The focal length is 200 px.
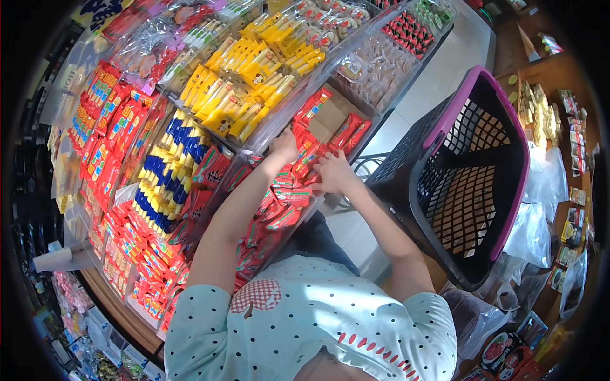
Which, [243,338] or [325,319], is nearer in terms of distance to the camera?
[243,338]

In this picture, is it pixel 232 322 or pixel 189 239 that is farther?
pixel 189 239

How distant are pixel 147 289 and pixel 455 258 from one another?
115.7cm

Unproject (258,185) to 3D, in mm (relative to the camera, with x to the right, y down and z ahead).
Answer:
(-95, -23, 356)

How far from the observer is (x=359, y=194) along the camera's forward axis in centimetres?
39.5

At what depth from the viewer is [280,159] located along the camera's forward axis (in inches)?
16.11

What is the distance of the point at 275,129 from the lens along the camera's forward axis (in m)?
0.505

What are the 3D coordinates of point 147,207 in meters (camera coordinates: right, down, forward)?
(-0.403, 0.023, 0.364)

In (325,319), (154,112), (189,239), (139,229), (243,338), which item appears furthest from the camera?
(139,229)

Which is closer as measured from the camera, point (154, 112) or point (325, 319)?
point (325, 319)

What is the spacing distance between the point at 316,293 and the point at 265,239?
27.7cm

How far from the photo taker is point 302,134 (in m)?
0.523

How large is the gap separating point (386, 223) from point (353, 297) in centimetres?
18.6

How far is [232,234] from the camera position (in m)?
0.305

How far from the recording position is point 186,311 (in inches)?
6.71

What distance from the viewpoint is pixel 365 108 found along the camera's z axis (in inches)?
20.72

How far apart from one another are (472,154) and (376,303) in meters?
0.800

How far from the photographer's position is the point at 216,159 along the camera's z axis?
352 mm

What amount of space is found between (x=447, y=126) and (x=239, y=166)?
1.569ft

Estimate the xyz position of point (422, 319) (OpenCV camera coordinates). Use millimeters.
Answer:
(143, 155, 184)

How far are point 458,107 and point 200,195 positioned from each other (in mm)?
572

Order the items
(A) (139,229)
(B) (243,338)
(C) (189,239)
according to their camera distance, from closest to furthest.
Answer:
(B) (243,338) → (C) (189,239) → (A) (139,229)

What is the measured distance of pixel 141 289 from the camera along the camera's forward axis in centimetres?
54.7
